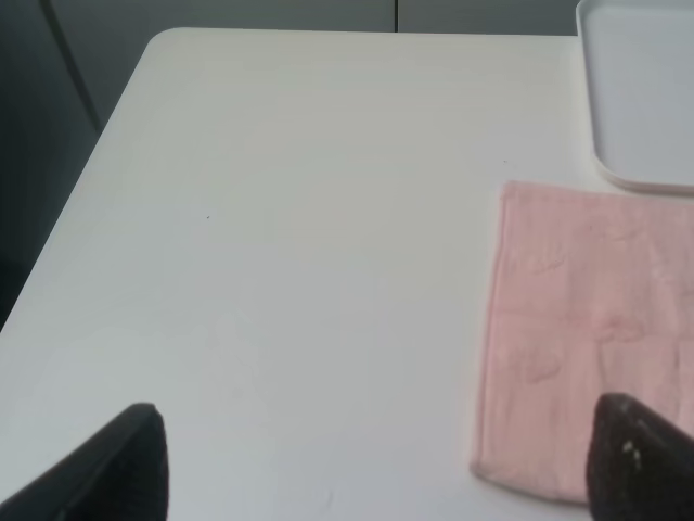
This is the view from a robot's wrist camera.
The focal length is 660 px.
How far from the camera would you say pixel x=666, y=460 is? 0.085 m
Is pixel x=619, y=76 nearer to the point the photo was taken from than pixel x=79, y=323? nope
Out of pixel x=312, y=236 and pixel x=99, y=500, which is closer in? pixel x=99, y=500
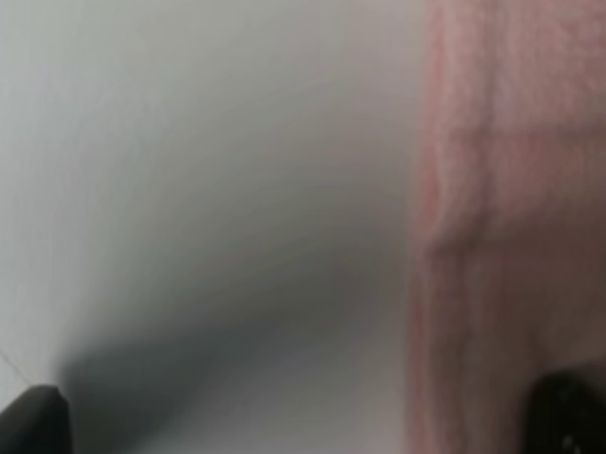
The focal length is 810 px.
How far from the camera would you say pixel x=273, y=173 is? 0.117 m
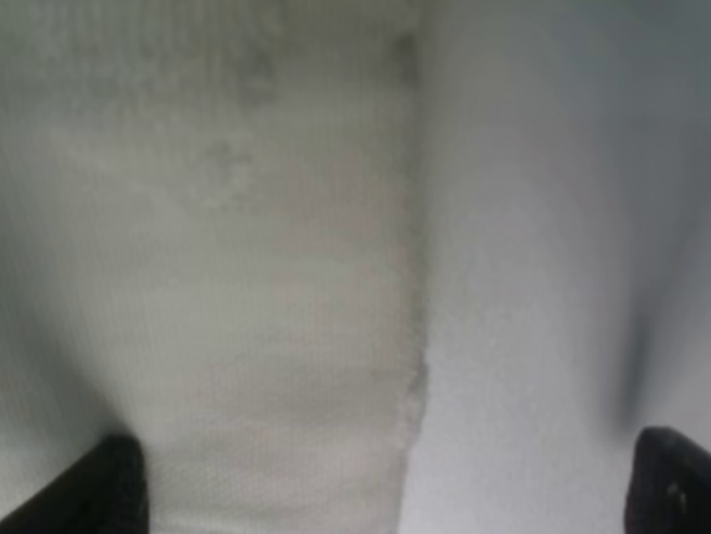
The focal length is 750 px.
How far from the camera would you say pixel x=416, y=280 is? 0.107 m
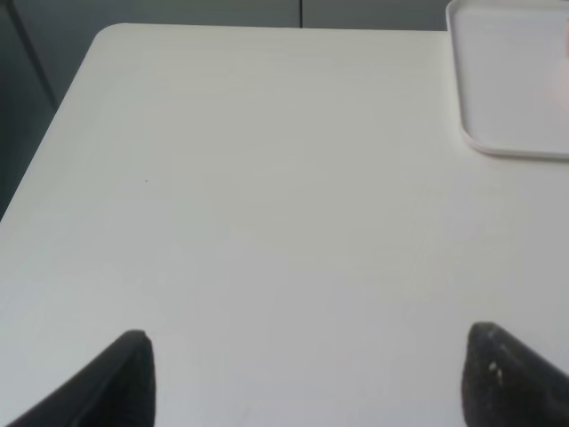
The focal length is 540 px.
How far from the camera would you say pixel x=539, y=205 is? 0.467 m
